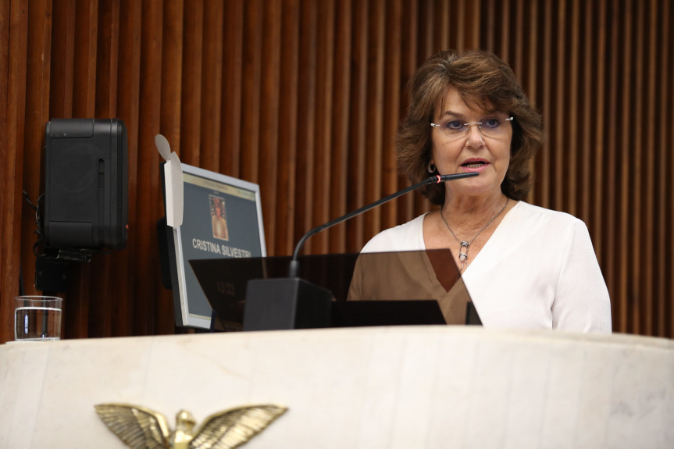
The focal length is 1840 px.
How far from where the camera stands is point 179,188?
5836 mm

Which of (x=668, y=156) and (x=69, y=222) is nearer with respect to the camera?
(x=69, y=222)

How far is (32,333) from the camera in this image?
447 centimetres

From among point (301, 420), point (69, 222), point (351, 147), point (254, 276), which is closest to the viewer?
point (301, 420)

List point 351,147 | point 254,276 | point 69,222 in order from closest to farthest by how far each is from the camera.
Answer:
point 254,276
point 69,222
point 351,147

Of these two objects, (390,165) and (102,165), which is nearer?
(102,165)

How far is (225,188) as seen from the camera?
6.46 m

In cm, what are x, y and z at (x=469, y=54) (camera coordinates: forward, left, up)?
(548, -40, 51)

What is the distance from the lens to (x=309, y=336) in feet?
9.70

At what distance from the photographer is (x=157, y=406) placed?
125 inches

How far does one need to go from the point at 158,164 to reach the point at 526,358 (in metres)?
3.63

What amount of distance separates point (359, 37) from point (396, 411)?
5316 millimetres

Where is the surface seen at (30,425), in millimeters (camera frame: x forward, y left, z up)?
(3486, 581, -381)

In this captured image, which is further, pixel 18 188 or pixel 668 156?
pixel 668 156

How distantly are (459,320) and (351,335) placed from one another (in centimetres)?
47

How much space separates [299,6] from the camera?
770 cm

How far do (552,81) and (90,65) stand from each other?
338cm

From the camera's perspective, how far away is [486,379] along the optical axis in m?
2.81

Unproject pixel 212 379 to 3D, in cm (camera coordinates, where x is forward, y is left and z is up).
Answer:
(308, 21, -26)

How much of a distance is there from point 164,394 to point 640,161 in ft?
20.2

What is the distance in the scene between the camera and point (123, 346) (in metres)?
3.28

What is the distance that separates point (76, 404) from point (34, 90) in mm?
2582

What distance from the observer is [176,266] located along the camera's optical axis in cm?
585
